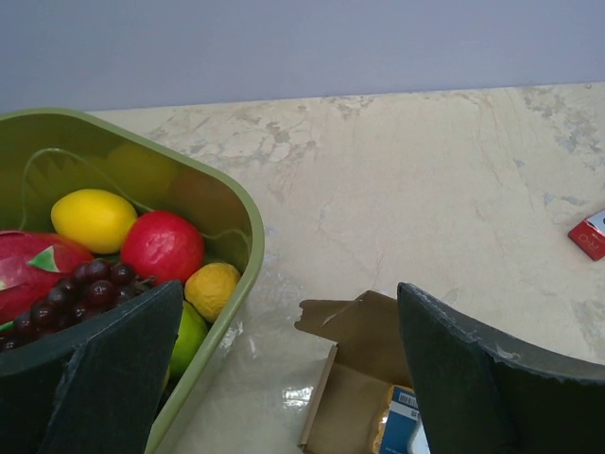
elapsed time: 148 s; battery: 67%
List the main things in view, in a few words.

Green basket, assorted fruit, cardboard box, small red box, dark gripper fingers

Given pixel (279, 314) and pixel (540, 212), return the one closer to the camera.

pixel (279, 314)

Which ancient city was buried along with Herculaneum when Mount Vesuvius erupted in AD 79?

Pompeii was buried in the same eruption.

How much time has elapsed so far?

The elapsed time is 148 s.

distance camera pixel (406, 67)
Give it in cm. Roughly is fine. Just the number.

60

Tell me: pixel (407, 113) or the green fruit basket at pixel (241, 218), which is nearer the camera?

green fruit basket at pixel (241, 218)

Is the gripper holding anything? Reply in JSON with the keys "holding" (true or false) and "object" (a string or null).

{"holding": false, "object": null}

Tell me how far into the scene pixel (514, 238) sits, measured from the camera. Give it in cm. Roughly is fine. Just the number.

50

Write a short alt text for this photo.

A wrist camera view of a pale tabletop with a container of fruit on the left and an open cardboard box near the bottom.

